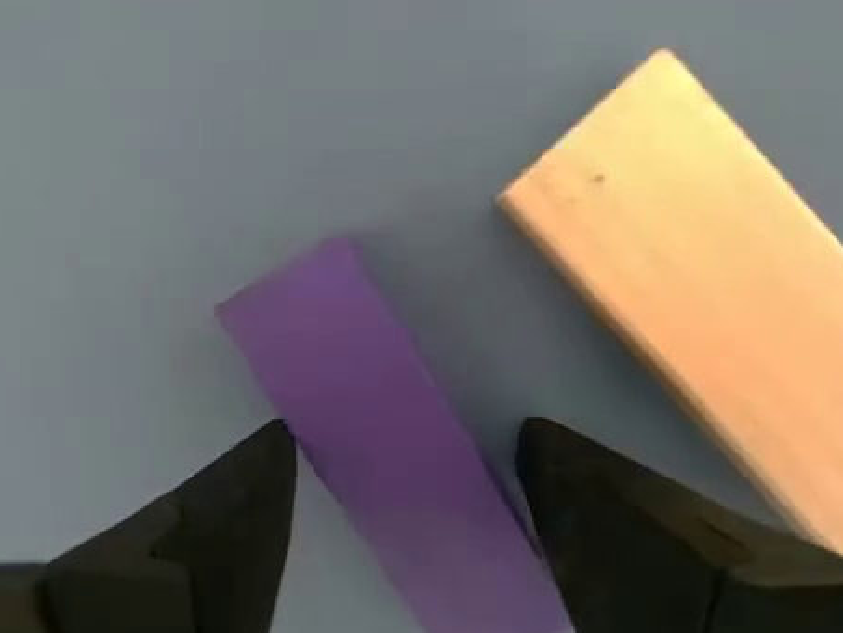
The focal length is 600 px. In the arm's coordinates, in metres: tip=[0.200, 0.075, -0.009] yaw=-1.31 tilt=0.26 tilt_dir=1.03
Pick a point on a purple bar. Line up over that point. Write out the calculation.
Purple bar: pixel (376, 438)
Where the gripper would land: (408, 441)
Error right in the image: about -0.004 m
Error up in the image: about 0.003 m
Image right, in the arm's axes = (cos(yaw), sin(yaw)) = (cos(-1.31), sin(-1.31)) = (0.258, -0.966)
Image up, in the arm's axes = (-sin(yaw), cos(yaw)) = (0.966, 0.258)
Move = error right * image right + error up * image up = -0.004 * (0.258, -0.966) + 0.003 * (0.966, 0.258) = (0.002, 0.005) m
New position = tip + move = (0.200, 0.075) + (0.002, 0.005) = (0.202, 0.080) m
Distance to move = sqrt(0.002^2 + 0.005^2) = 0.005 m
Lined up before moving (within 0.02 m)? 0.005 < 0.02, so yes
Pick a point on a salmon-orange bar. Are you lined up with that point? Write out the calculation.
Salmon-orange bar: pixel (721, 308)
Where the gripper would land: (408, 441)
Error right in the image: about 0.047 m
Error up in the image: about 0.026 m
Image right, in the arm's axes = (cos(yaw), sin(yaw)) = (cos(-1.31), sin(-1.31)) = (0.258, -0.966)
Image up, in the arm's axes = (-sin(yaw), cos(yaw)) = (0.966, 0.258)
Move = error right * image right + error up * image up = 0.047 * (0.258, -0.966) + 0.026 * (0.966, 0.258) = (0.037, -0.039) m
New position = tip + move = (0.200, 0.075) + (0.037, -0.039) = (0.237, 0.036) m
Distance to move = sqrt(0.037^2 + (-0.039)^2) = 0.054 m
Lined up (within 0.02 m)? 0.054 >= 0.02, so no
